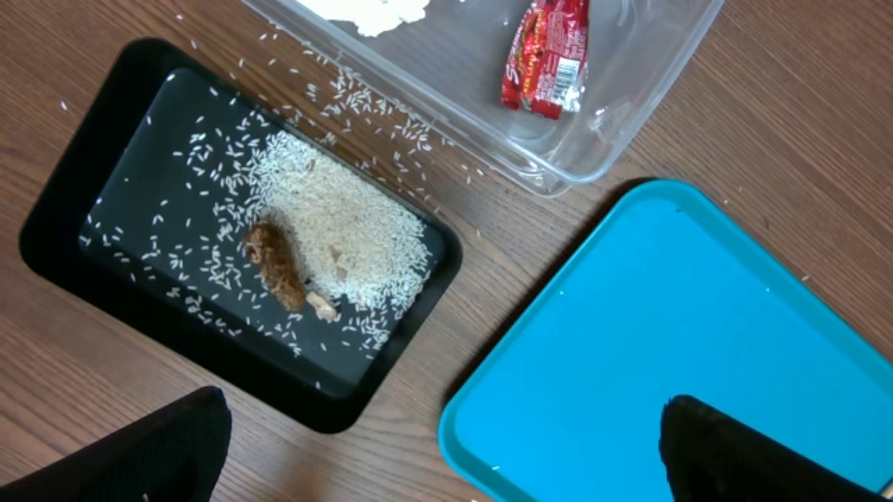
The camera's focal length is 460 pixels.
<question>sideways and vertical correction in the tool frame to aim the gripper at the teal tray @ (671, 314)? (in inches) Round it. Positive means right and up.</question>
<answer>7, -6</answer>
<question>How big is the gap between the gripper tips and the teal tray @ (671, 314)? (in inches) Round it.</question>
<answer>14</answer>
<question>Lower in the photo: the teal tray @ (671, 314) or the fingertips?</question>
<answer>the fingertips</answer>
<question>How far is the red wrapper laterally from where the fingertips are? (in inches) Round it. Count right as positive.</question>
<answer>3</answer>
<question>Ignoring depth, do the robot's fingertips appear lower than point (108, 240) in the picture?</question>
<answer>yes</answer>
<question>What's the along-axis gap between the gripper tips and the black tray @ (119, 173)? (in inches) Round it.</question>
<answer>10</answer>
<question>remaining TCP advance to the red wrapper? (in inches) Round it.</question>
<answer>11</answer>
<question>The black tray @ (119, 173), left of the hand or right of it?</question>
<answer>left</answer>
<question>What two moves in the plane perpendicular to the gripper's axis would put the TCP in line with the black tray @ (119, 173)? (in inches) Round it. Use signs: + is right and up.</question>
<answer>-10, -1</answer>
